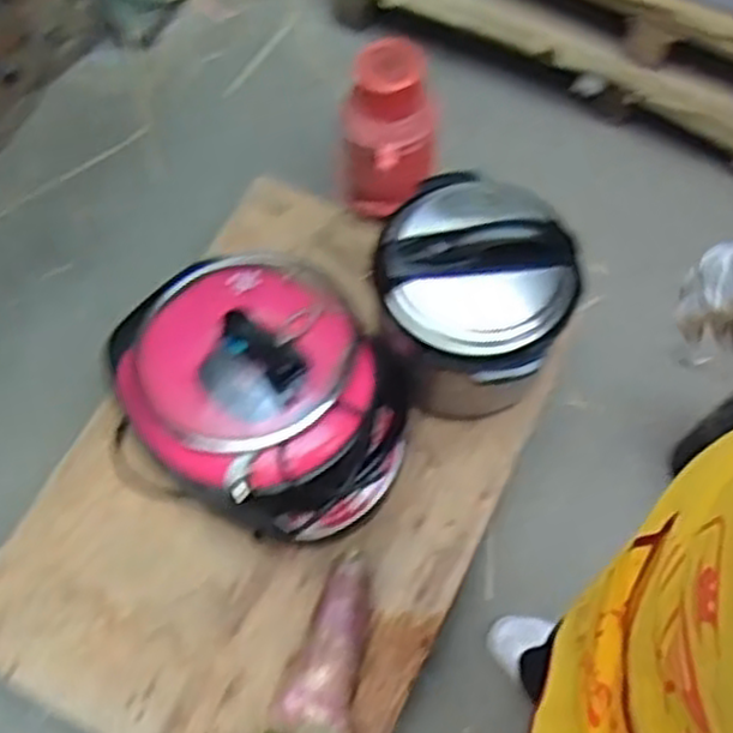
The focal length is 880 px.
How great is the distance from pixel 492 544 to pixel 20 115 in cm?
124.6

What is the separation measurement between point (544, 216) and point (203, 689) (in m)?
0.791

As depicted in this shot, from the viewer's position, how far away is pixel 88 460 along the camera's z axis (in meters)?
1.358

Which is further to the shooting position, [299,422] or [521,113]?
[521,113]

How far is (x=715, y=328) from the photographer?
739 mm

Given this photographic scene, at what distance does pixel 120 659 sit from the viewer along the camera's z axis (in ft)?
4.035

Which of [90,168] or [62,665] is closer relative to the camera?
[62,665]

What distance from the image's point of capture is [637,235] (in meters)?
1.793

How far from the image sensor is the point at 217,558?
4.205 ft

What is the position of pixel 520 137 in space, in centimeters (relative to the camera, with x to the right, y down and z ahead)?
(32.3, -48.3, 184.7)

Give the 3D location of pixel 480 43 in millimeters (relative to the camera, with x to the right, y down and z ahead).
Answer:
(248, -703, 1905)

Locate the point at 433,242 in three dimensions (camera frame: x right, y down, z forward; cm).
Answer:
(9.0, -16.7, 118.6)

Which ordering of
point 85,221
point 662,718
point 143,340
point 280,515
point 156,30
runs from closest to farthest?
point 662,718, point 280,515, point 143,340, point 85,221, point 156,30

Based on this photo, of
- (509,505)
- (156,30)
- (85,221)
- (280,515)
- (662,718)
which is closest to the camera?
(662,718)

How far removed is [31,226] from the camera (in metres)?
1.727

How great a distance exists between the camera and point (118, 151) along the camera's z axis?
6.040ft

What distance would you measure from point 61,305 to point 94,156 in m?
0.328

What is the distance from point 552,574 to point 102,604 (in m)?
0.681

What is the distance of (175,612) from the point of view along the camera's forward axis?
4.118ft

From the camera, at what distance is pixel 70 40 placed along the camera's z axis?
186.5 cm

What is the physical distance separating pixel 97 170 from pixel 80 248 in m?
0.178

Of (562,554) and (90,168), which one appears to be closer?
(562,554)

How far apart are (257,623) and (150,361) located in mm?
403
